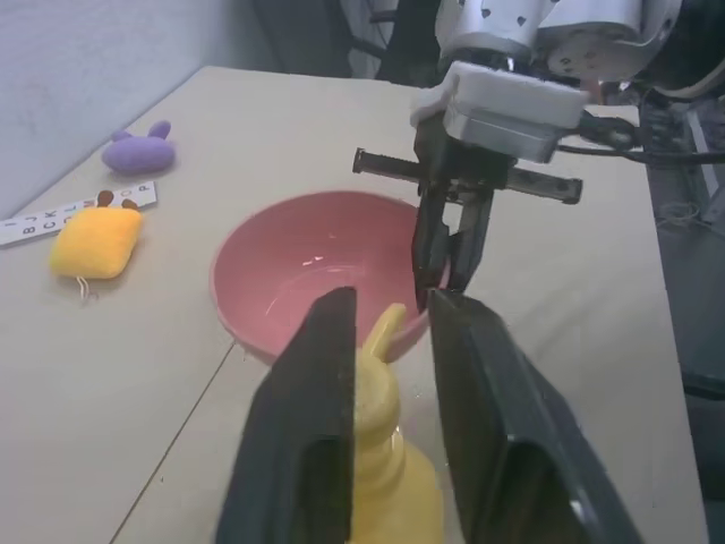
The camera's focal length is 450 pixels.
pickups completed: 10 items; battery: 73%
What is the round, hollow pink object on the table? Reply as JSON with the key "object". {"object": "bowl"}
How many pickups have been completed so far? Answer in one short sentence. 10 items have been picked up so far.
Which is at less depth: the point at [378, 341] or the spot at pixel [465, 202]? the point at [378, 341]
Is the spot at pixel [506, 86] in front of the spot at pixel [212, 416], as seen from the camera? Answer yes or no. yes
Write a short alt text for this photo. A robot arm works at a pale table with a few colourful items on it.
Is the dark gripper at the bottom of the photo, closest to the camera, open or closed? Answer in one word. Open
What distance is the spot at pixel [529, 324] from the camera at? about 16 in
